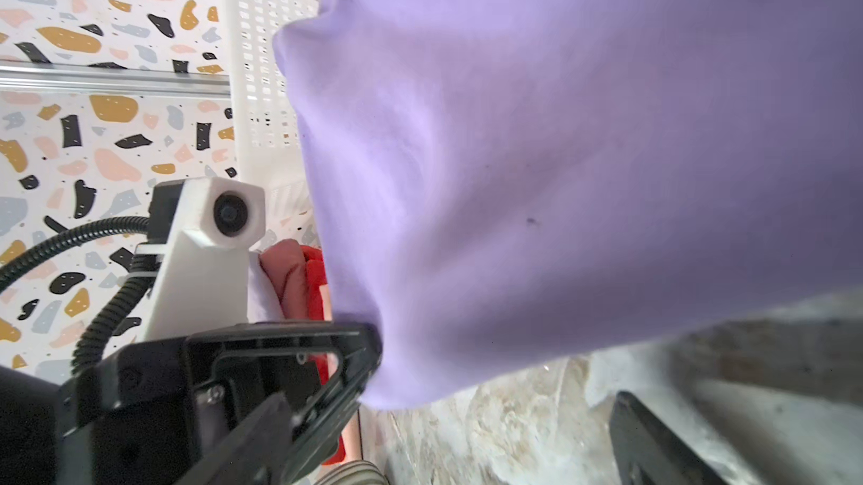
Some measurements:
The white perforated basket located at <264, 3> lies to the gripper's left.
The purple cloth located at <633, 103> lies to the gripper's right.
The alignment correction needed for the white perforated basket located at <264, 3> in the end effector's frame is 18.6 cm left and 9.7 cm up.
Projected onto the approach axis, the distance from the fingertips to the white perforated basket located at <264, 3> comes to 35.9 cm.
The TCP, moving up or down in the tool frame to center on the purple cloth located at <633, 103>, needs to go 7.1 cm up.
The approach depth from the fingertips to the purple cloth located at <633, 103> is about 2.1 cm.
